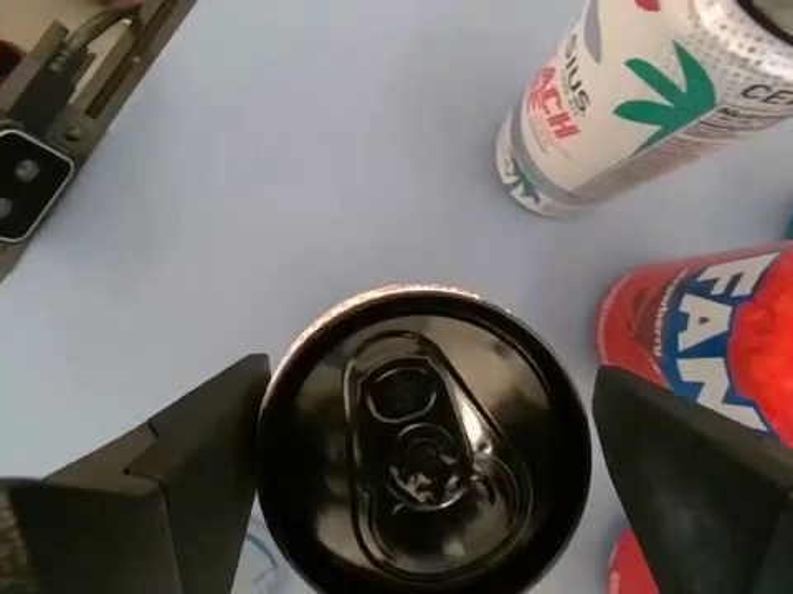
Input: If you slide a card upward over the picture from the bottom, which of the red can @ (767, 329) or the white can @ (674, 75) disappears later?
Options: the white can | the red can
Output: the white can
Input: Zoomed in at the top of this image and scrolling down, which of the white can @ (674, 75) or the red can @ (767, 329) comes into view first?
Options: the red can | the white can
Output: the white can
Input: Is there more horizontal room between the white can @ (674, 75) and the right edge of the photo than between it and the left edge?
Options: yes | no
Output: no
